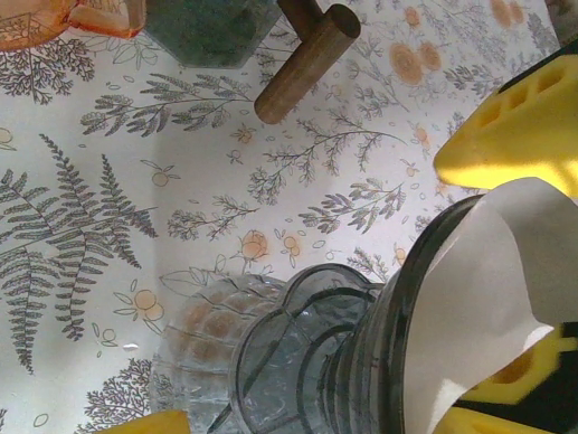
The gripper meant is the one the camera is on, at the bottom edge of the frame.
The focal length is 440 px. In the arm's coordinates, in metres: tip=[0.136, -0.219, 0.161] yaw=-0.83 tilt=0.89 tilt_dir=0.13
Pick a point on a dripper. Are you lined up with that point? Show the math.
Dripper: at (311, 392)
Going straight down, the gripper lands at: (135, 400)
Gap right in the picture ≈ 0.030 m
Gap up in the picture ≈ 0.006 m
Picture right, in the arm's axes = (cos(yaw), sin(yaw)) = (cos(-0.83), sin(-0.83)) = (0.675, -0.738)
Picture up, in the arm's axes = (-sin(yaw), cos(yaw)) = (0.738, 0.675)
Move = gap right × picture right + gap up × picture up = 0.030 × (0.675, -0.738) + 0.006 × (0.738, 0.675) = (0.025, -0.018) m
Goal = tip + move = (0.136, -0.219) + (0.025, -0.018) = (0.161, -0.237) m
Distance to move = √(0.025² + (-0.018)²) = 0.031 m
Lined up (within 0.02 m)? 0.031 ≥ 0.02, so no
